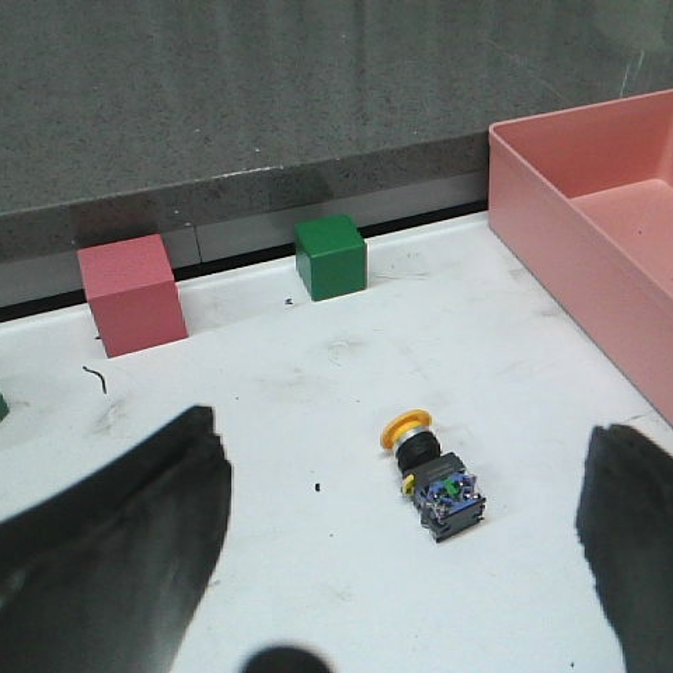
Operator: Guess how far the red cube at (126, 274) is from the lens.
Robot: Roughly 496 millimetres from the viewpoint.
Operator: Please estimate the real-world length of the red cube at (126, 274), taking its longest visible dimension.
Robot: 82 millimetres end to end.
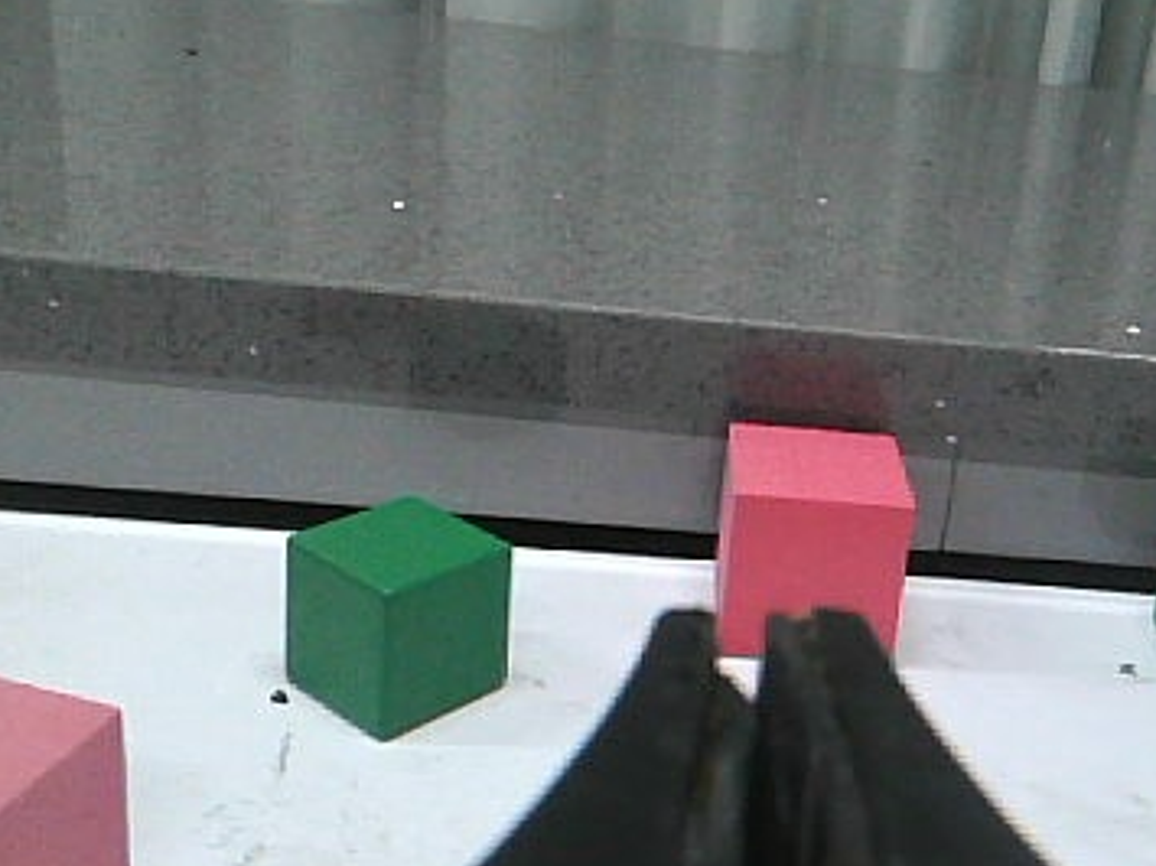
Operator: Guess how far the green cube at (395, 636) is from the lens.
Robot: Roughly 451 millimetres from the viewpoint.
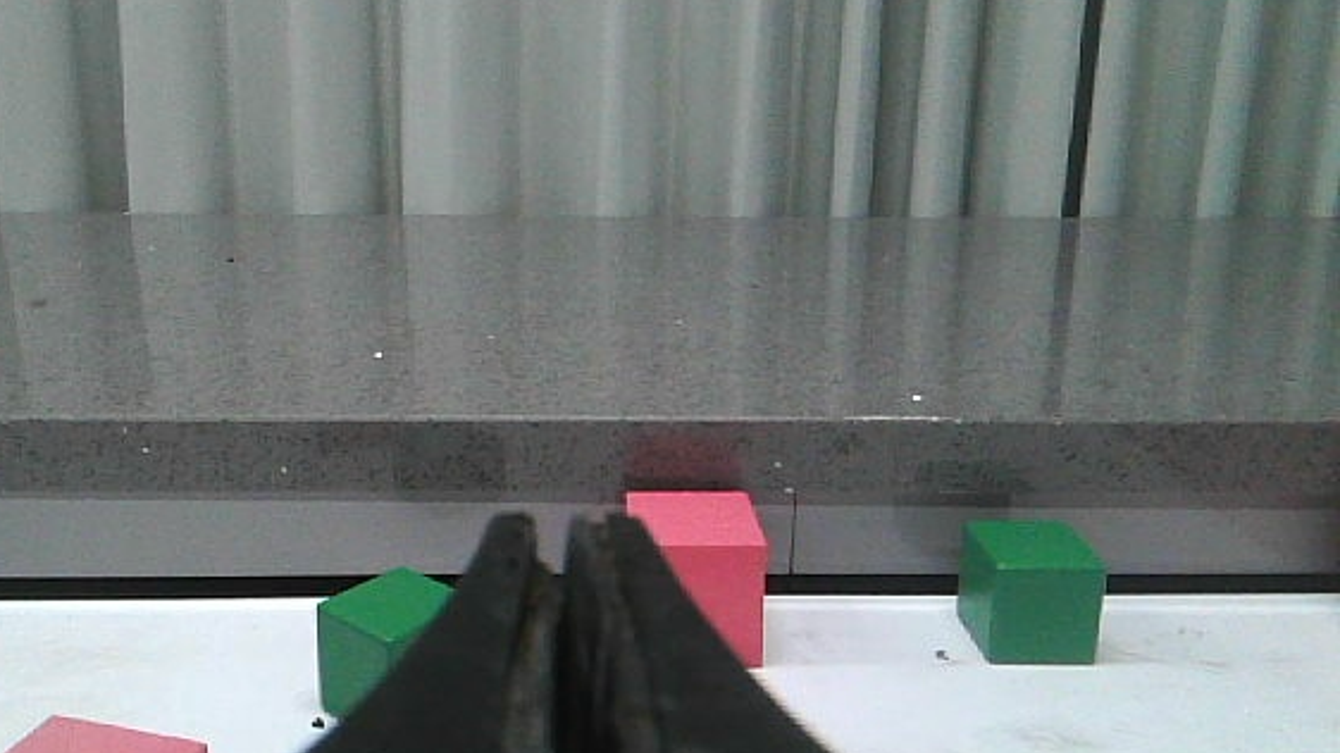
Operator: Guess how far the green cube at (1031, 577) is from the lens.
Robot: Roughly 519 millimetres from the viewpoint.
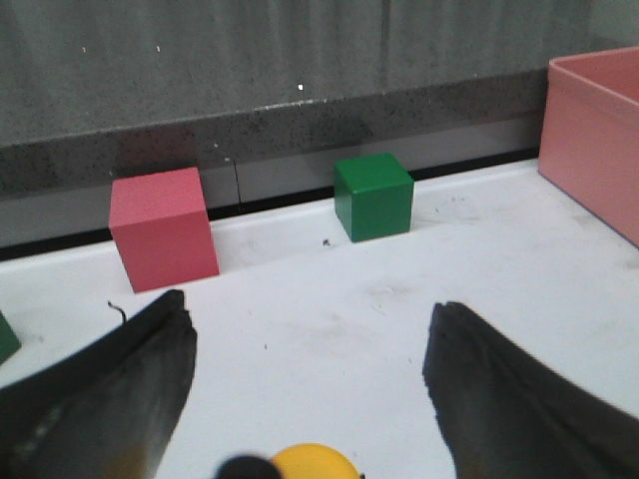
Operator: Guess how far the pink bin at (589, 154) is from the lens.
Robot: Roughly 377 millimetres from the viewpoint.
